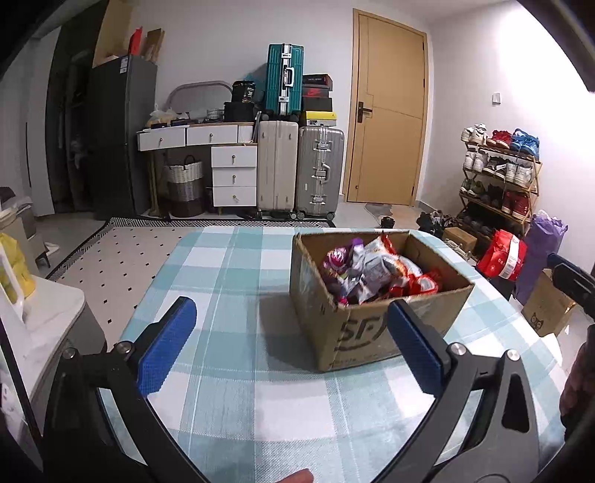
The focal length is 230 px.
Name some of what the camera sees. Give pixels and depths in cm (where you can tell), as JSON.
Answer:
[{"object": "blue-and-white checked cloth", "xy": [238, 282], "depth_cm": 46.0}, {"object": "open brown cardboard box", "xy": [376, 297]}]

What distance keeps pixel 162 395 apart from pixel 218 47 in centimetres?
298.5

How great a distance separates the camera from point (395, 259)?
34.9 cm

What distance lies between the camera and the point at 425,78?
7.713 feet

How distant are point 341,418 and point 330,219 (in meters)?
2.212

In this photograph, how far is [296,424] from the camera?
7.94 inches

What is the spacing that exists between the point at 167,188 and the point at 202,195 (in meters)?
0.390

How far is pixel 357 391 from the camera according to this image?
9.69 inches

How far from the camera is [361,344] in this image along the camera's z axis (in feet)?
0.825

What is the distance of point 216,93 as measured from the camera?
6.940 feet

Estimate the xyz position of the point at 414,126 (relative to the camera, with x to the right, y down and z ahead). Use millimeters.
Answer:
(1730, -1509, 2656)

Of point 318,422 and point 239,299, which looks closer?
point 318,422

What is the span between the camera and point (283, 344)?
0.323 m

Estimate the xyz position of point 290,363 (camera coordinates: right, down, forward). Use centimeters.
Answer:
(-0.3, 18.8, 29.1)

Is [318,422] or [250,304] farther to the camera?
[250,304]

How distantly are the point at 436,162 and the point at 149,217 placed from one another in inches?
147.45

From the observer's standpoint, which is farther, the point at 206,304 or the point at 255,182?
the point at 255,182

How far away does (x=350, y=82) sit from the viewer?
2.343 meters
